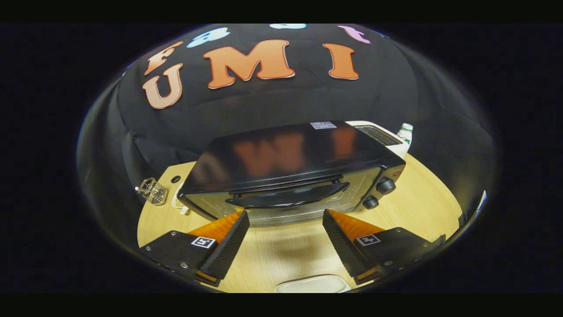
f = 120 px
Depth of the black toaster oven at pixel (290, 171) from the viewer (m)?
0.158m.
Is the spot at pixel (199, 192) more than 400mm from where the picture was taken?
No.
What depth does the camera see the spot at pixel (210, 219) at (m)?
0.236m.
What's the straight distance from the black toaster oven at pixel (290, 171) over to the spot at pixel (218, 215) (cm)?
17.4cm.
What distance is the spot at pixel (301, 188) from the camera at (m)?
0.144m.
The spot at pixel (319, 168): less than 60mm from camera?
No.
